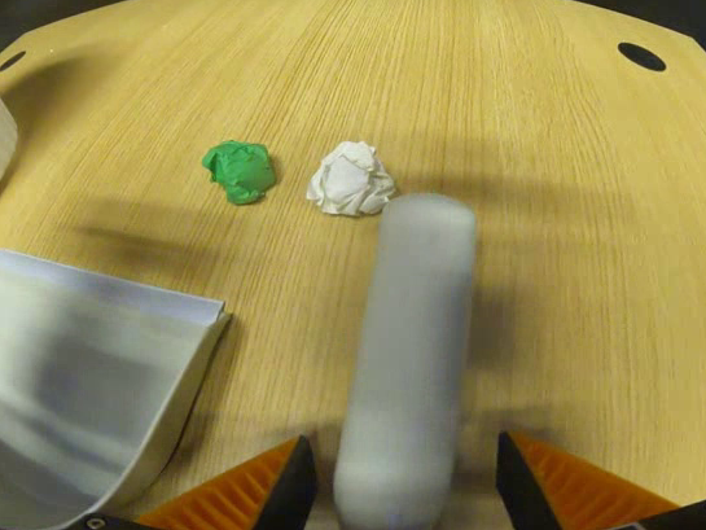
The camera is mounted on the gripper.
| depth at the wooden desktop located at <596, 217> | 186 millimetres |
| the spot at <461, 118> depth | 217 millimetres |
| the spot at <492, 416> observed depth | 148 millimetres |
